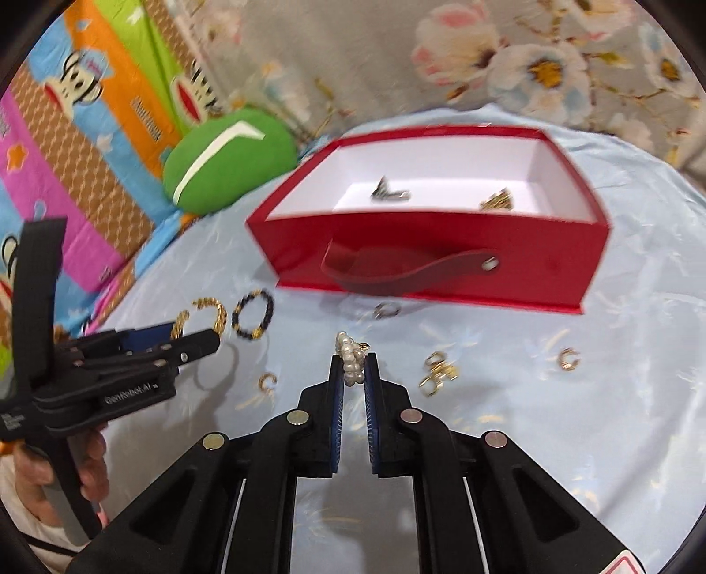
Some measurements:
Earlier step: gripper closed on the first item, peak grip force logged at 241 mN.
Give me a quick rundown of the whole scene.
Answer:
A black gripper holds a white beaded piece over a light blue sheet, with small jewelry pieces scattered around. A red box with a white interior sits behind, already holding a couple of items. A hand holds a second gripper on the left, and patterned fabrics fill the background.
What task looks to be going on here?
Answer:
Putting jewelry into a box
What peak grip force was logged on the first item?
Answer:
241 mN
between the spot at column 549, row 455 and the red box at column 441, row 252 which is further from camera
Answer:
red box at column 441, row 252
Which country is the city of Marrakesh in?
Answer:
Marrakesh is in Morocco.
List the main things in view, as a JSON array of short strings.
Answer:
["red box with white interior", "beaded white item in gripper", "dark beaded bracelet", "gold-coloured jewelry pieces", "silver-coloured jewelry pieces", "green cushion-like object", "light blue sheet", "floral fabric", "colourful cartoon-print fabric", "black gripper in front", "second black gripper at left", "hand"]
